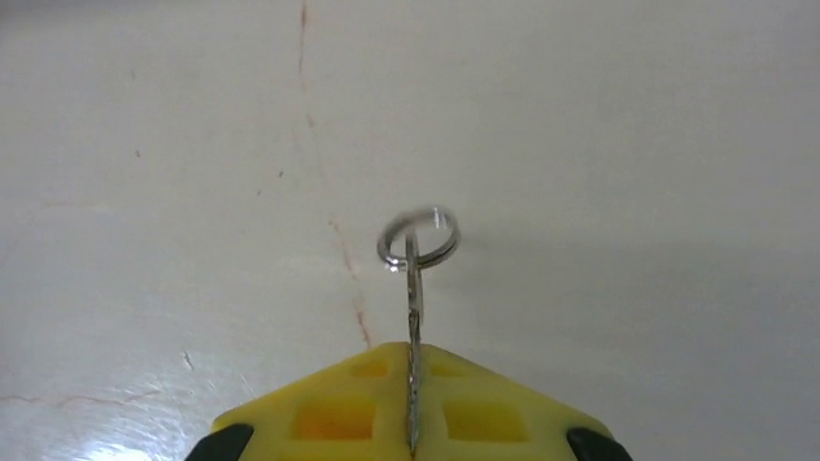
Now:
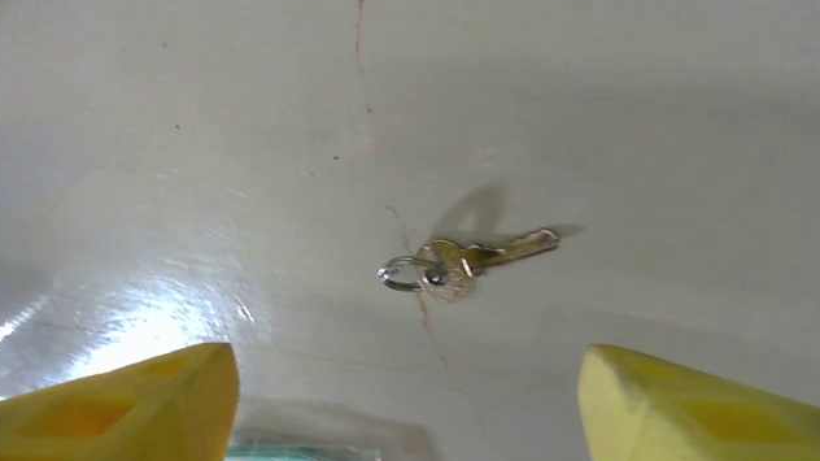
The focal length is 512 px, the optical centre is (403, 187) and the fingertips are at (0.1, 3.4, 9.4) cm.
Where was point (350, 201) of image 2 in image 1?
[294, 219]
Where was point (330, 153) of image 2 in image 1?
[276, 170]
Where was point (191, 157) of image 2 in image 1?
[148, 187]
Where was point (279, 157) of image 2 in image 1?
[230, 179]
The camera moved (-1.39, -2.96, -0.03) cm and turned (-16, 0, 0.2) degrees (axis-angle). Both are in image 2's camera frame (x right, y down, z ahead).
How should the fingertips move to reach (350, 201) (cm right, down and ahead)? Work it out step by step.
Same point in image 1: (294, 219)
Lens distortion: small
With the camera's turn undone = (294, 219) rotated by (16, 0, -0.2) degrees = (291, 75)
Parallax in y = 75 - 201 = -126 px
Pixels from centre = 75 - 187 = -112 px
Depth = (focal length * move down - pixels from centre * move ahead) / parallax = (512 * (-2.96) - (-112) * (-0.03)) / (-126) = (-1515.52 - 3.36) / (-126) = -1518.88 / (-126) = 12.1 cm
Right of the camera = (x - centre x) * depth / focal length = (350 - 403) * 12.1 / 512 = -1.3 cm
Down from the camera = (y - centre y) * depth / focal length = (201 - 187) * 12.1 / 512 = 0.3 cm
Offset = (right, down, depth) - fingertips = (-1.3, 0.3, 12.1) - (0.1, 3.4, 9.4) = (-1.4, -3.1, 2.7) cm
Between the fingers? no
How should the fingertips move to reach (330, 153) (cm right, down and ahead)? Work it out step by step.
Same point in image 1: (276, 170)
Lens distortion: small
With the camera's turn undone = (276, 170) rotated by (16, 0, -0.2) degrees = (269, 22)
Parallax in y = 22 - 153 = -131 px
Pixels from centre = 22 - 187 = -165 px
Depth = (focal length * move down - pixels from centre * move ahead) / parallax = (512 * (-2.96) - (-165) * (-0.03)) / (-131) = (-1515.52 - 4.95) / (-131) = -1520.47 / (-131) = 11.6 cm
Right of the camera = (x - centre x) * depth / focal length = (330 - 403) * 11.6 / 512 = -1.7 cm
Down from the camera = (y - centre y) * depth / focal length = (153 - 187) * 11.6 / 512 = -0.8 cm
Offset = (right, down, depth) - fingertips = (-1.7, -0.8, 11.6) - (0.1, 3.4, 9.4) = (-1.8, -4.2, 2.2) cm
Between the fingers? no
